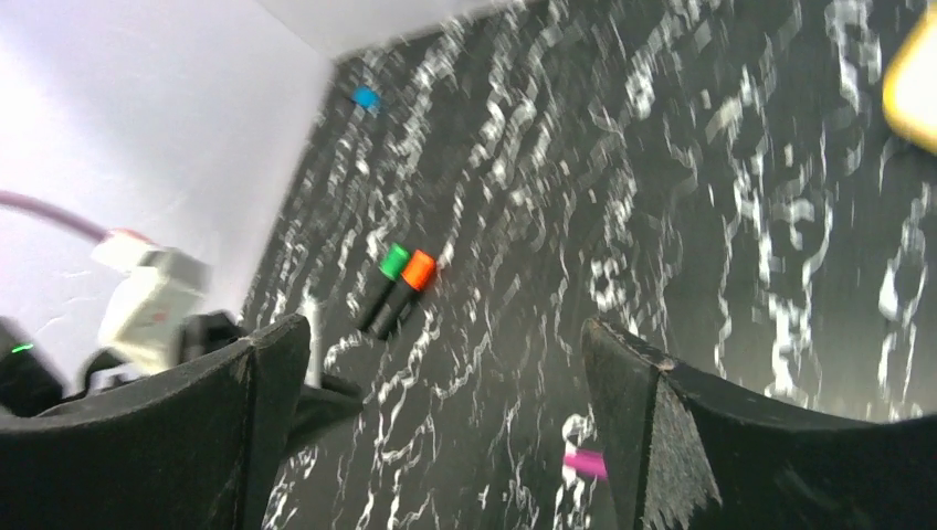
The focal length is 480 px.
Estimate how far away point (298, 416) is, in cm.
32.5
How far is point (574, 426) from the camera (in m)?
0.379
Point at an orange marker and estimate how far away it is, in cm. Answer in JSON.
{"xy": [421, 265], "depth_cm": 52.0}
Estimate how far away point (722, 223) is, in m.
0.367
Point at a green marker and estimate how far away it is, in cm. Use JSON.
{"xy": [381, 278], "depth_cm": 55.1}
